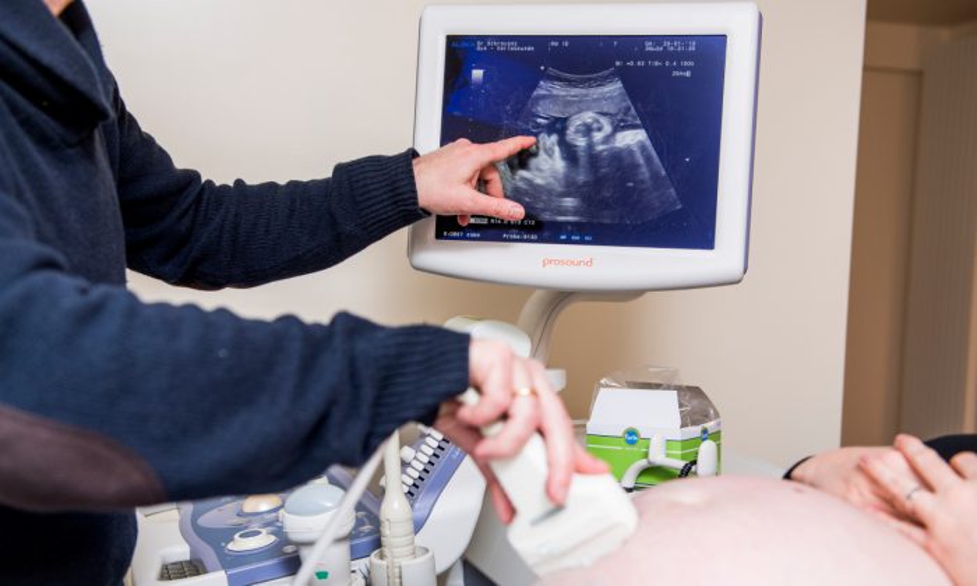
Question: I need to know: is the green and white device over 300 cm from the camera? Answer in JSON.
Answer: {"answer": false}

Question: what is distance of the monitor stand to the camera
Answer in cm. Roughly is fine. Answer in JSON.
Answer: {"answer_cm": 149}

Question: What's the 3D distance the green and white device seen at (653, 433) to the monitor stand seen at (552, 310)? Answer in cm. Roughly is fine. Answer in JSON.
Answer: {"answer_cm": 19}

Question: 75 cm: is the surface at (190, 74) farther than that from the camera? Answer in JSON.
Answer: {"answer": true}

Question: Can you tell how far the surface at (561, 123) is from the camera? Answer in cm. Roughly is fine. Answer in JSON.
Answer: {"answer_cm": 141}

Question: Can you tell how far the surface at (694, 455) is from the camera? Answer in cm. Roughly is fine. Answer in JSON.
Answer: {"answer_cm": 140}

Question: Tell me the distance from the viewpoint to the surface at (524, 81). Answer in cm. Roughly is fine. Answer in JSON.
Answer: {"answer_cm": 142}

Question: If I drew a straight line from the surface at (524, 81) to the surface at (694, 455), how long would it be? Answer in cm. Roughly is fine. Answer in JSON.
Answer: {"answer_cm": 44}

